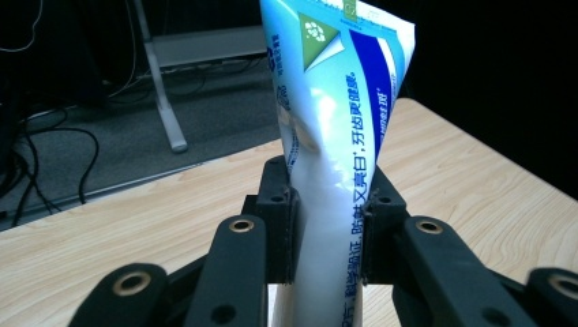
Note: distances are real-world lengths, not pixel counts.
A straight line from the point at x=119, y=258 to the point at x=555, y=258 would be 50.1 centimetres long.
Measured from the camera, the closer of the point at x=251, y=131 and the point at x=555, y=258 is the point at x=555, y=258.
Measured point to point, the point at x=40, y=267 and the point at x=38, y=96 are 162.8 centimetres apart.
